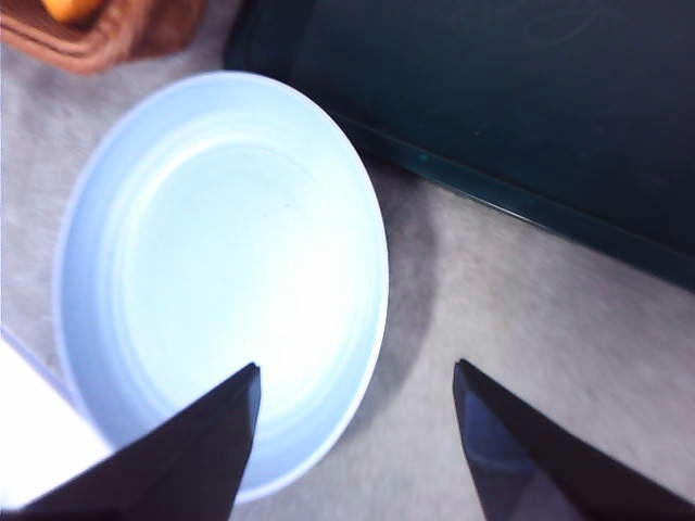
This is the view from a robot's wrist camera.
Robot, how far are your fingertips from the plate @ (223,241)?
15.7 centimeters

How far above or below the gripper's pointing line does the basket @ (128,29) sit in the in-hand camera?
up 8.8 centimeters

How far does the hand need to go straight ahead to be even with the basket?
13.4 centimeters

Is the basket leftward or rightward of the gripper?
left

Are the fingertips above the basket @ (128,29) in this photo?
no

